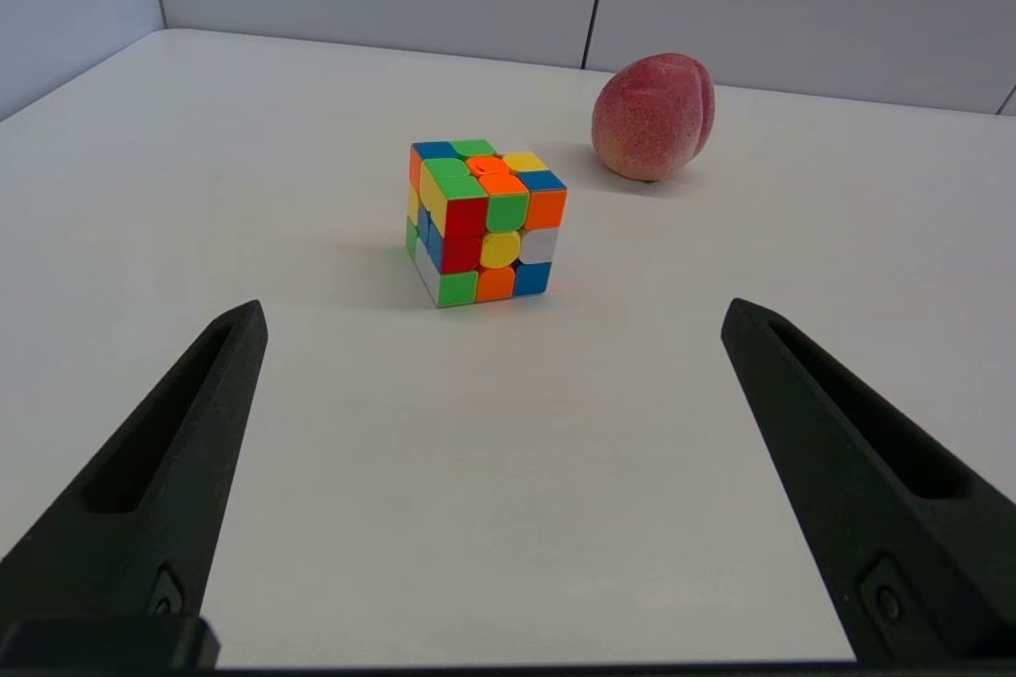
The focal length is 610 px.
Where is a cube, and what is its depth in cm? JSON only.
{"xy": [487, 196], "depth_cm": 25.0}
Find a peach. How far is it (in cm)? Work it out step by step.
Location: (655, 106)
Opposite edges: (652, 55), (652, 180)
Size in pixels = 180 − 55 = 125 px
Real size ≈ 7.3 cm
Distance = focal length × real size / size in pixels = 610 × 7.3 / 125 = 35.6 cm
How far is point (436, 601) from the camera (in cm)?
17.7
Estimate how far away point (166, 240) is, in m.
0.307
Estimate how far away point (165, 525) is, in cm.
7.5
